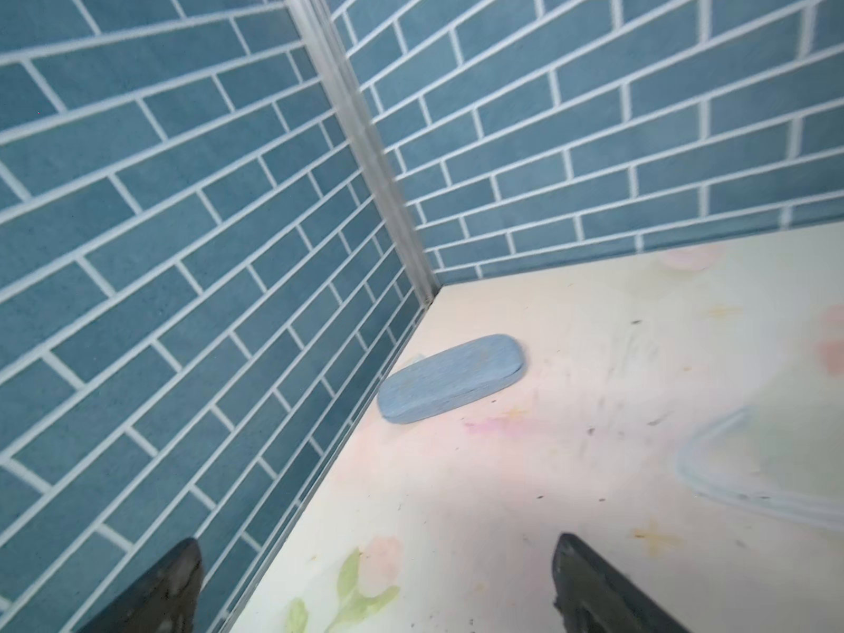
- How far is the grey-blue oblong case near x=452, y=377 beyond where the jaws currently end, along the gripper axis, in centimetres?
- About 26.5 centimetres, forward only.
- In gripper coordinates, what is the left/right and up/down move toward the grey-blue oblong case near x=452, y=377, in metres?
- Shift 0.087 metres to the right and 0.113 metres down.
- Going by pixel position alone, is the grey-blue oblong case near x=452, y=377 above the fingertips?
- Yes.
